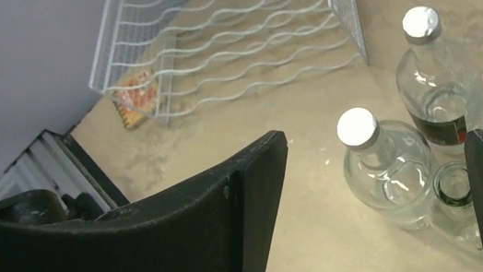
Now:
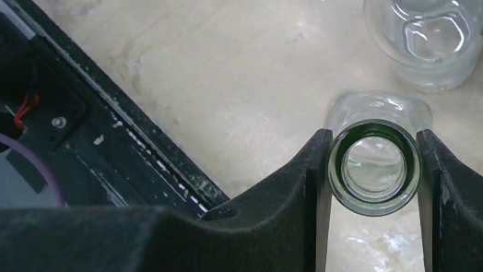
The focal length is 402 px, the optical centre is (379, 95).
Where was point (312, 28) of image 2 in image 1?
[319, 185]
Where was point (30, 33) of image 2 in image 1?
[107, 208]
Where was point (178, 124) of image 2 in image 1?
out of view
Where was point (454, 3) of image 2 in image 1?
[402, 160]
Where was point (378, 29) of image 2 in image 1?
[353, 184]
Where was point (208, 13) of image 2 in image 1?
hidden
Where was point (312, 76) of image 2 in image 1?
[320, 224]
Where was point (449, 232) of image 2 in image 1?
on the gripper
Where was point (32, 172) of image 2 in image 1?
out of view
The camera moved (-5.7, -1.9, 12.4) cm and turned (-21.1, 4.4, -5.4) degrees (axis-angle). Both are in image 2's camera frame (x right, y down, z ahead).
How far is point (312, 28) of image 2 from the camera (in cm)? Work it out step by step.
In image 1: (319, 185)
Lens distortion: small
Corrected for the turn = (319, 185) rotated by (21.1, -4.4, 5.4) degrees = (286, 28)
Shift in x = 286 - 312 = -26 px
Pixels from centre = 286 - 379 = -93 px
Depth = (focal length * move right - pixels from centre * move ahead) / shift = (402 * (-5.7) - (-93) * 12.4) / (-26) = (-2291.4 - (-1153.2)) / (-26) = -1138.2 / (-26) = 43.8 cm
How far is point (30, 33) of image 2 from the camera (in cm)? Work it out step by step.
In image 1: (107, 208)
Lens distortion: too large to triangulate
Depth ~ 49.1 cm
